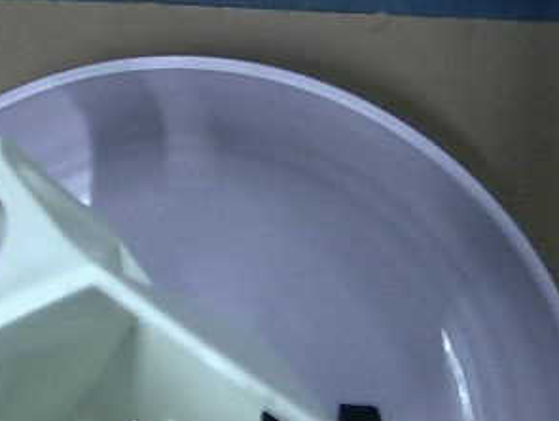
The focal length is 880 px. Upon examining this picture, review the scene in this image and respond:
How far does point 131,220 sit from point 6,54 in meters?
0.058

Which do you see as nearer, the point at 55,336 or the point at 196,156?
the point at 55,336

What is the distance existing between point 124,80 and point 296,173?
0.049 metres

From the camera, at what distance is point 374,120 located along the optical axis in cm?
20.5

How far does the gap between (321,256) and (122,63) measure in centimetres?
7.0

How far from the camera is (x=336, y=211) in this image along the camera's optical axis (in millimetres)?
222

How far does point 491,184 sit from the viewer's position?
0.230 meters

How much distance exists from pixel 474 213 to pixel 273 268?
5.3 centimetres

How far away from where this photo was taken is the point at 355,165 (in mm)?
216

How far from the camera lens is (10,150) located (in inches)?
7.32

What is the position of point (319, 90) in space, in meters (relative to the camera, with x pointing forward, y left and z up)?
(0.205, -0.009, 0.028)

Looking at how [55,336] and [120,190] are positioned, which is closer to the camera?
[55,336]

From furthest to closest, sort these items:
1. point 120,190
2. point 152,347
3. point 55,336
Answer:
point 120,190, point 152,347, point 55,336

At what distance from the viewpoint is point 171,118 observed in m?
0.215

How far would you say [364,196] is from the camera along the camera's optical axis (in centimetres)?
21.9

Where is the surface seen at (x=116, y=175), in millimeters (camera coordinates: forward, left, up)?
(226, 42, 9)

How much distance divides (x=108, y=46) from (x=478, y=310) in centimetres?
11.8

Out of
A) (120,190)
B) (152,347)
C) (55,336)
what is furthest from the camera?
(120,190)

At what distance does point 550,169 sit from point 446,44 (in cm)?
4.2

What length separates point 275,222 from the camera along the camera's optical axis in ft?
0.739

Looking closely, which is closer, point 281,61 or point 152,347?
point 152,347

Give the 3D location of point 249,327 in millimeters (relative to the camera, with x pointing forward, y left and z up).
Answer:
(227, 8, -30)

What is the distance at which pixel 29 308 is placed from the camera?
157mm
